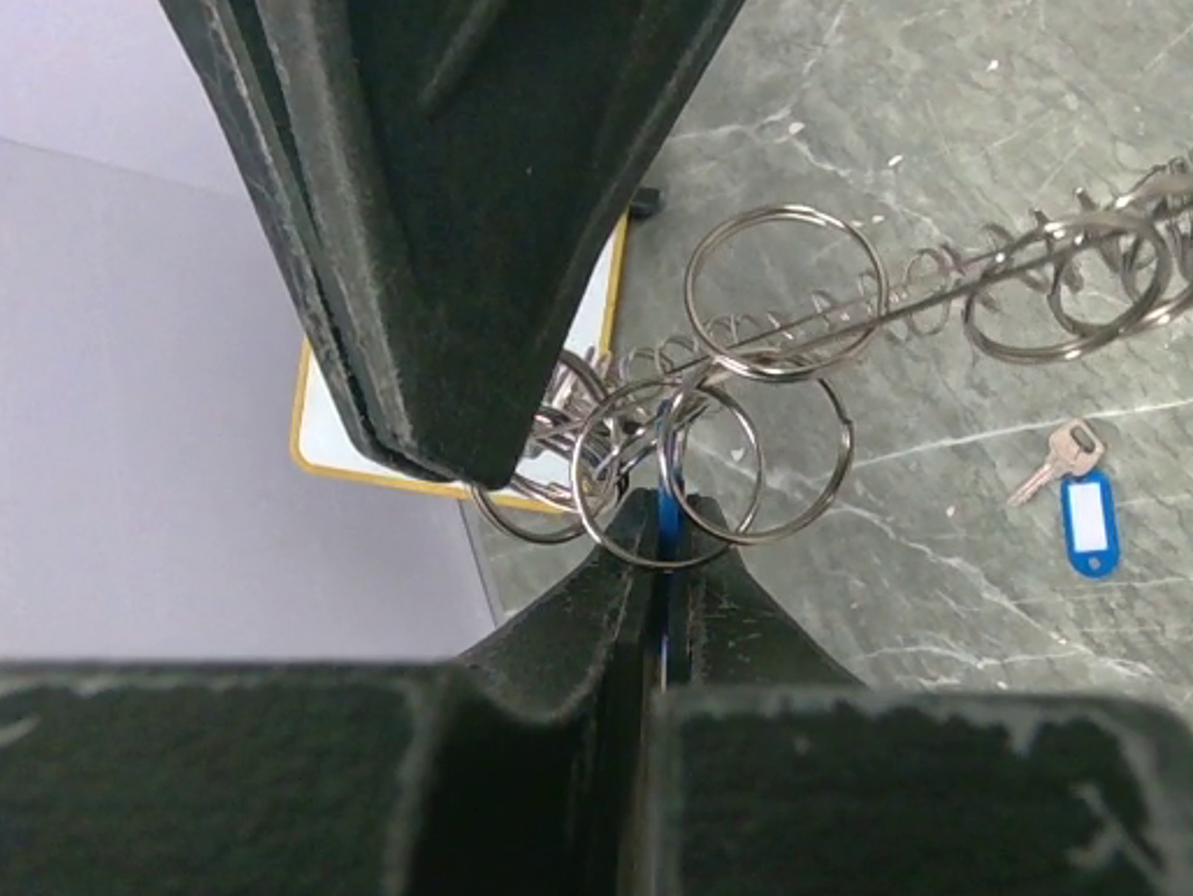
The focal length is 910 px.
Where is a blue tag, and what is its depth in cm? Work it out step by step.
Position in the image: (1094, 544)
Edges: (1083, 476), (1097, 577)
Apparent size = √((1097 − 1083)² + (577 − 476)²) = 102 px
Real size ≈ 4.5 cm
Distance from the camera = focal length × real size / apparent size = 910 × 4.5 / 102 = 40.1 cm
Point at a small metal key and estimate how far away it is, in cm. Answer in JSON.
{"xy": [1078, 446], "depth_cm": 40.7}
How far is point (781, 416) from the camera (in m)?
0.524
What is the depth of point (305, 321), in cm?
9.0
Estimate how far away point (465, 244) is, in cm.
8.9
